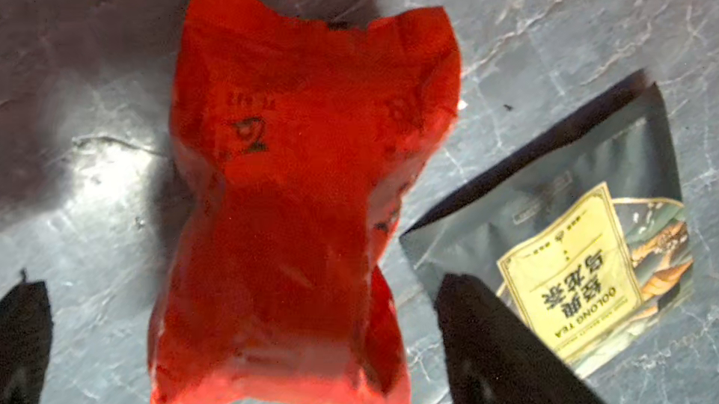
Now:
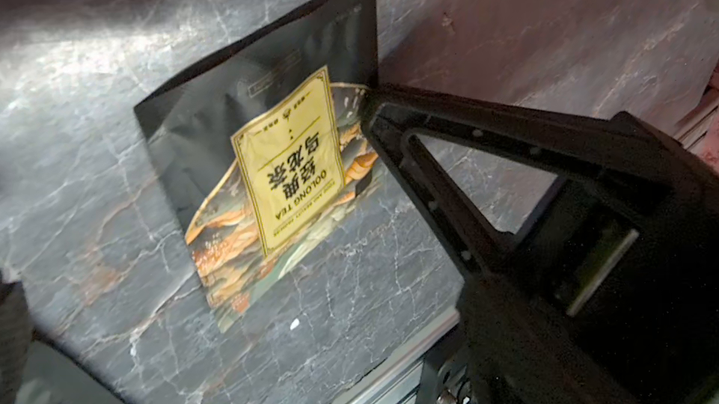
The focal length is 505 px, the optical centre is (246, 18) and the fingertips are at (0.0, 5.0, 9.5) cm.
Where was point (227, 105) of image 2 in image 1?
[491, 233]
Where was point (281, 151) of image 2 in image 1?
[556, 272]
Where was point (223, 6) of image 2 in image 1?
[451, 143]
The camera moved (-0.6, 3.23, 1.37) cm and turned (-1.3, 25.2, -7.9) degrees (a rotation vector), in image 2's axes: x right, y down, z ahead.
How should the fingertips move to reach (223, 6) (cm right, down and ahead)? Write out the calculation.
In image 1: (451, 143)
Lens distortion: small
Corrected for the turn = (451, 143) rotated by (1.3, -25.2, 7.9) degrees = (202, 133)
Shift in y = 133 - 6 = 127 px
Pixels from centre = 133 - 18 = 115 px
Depth = (focal length * move down - pixels from centre * move ahead) / shift = (505 * 3.23 - 115 * 1.37) / 127 = (1631.15 - 157.55) / 127 = 1473.6 / 127 = 11.6 cm
Right of the camera = (x - centre x) * depth / focal length = (223 - 246) * 11.6 / 505 = -0.5 cm
Down from the camera = (y - centre y) * depth / focal length = (6 - 18) * 11.6 / 505 = -0.3 cm
From the fingertips = (right, down, depth) - fingertips = (-0.5, -0.3, 11.6) - (0.0, 5.0, 9.5) = (-0.5, -5.3, 2.1) cm
Between the fingers? no
